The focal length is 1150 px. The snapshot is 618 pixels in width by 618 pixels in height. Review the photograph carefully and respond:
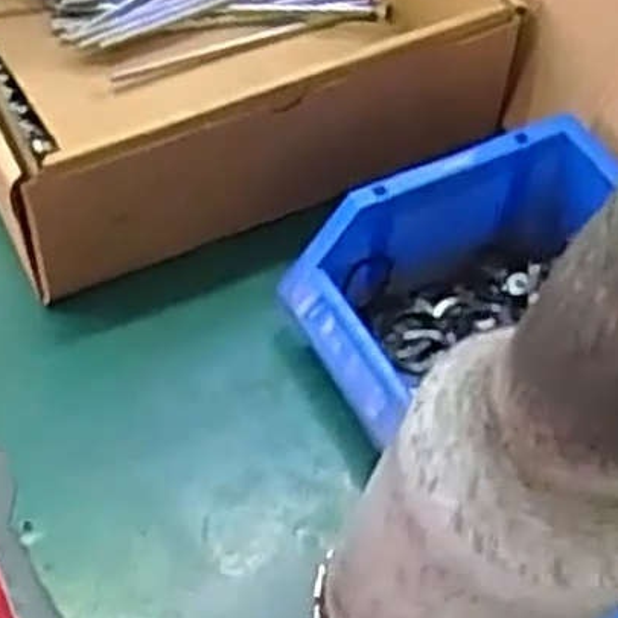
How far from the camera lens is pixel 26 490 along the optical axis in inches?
19.52

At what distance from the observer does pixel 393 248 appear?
0.549m

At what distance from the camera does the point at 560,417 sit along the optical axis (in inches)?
7.13

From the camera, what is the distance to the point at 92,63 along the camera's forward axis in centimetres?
58.5

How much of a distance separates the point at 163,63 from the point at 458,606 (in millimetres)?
422

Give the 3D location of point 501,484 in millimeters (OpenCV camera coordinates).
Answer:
(32, 29, 199)

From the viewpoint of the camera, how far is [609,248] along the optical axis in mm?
161

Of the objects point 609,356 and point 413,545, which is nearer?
point 609,356

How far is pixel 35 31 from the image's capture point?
0.601 m

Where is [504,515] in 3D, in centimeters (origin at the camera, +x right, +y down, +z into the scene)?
(3.2, 3.4, 20.0)

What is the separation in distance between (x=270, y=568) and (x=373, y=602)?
0.247 m

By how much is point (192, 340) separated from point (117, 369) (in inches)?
1.53

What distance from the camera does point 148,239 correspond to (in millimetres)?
563

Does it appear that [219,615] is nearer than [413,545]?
No

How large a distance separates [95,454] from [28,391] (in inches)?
1.78

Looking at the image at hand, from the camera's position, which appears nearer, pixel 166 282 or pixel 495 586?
pixel 495 586

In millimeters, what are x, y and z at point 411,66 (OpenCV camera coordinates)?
(48, -116, 551)

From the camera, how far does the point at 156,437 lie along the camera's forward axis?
51.9cm

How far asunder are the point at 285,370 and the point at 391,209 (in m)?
0.090

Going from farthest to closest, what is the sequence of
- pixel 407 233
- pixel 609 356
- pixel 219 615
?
pixel 407 233, pixel 219 615, pixel 609 356

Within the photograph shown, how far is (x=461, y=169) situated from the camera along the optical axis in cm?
53.3

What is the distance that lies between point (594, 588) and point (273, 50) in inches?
17.75

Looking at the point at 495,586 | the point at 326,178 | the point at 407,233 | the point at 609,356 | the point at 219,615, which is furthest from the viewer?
the point at 326,178
